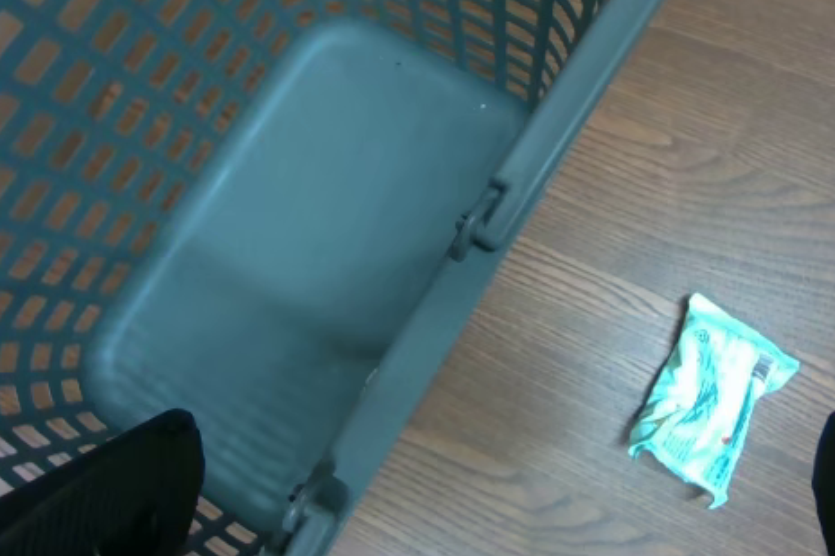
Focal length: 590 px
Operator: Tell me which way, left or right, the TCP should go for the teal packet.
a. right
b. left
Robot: a
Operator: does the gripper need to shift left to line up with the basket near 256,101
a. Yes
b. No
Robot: a
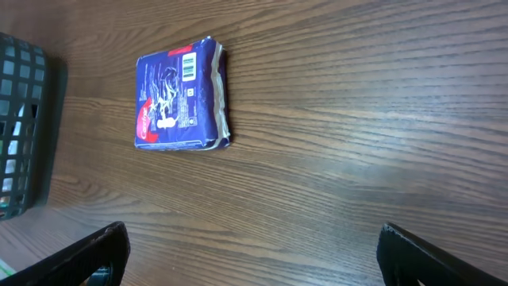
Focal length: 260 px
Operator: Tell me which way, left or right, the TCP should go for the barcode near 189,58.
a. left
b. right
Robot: a
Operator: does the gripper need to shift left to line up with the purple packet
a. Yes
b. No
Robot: a
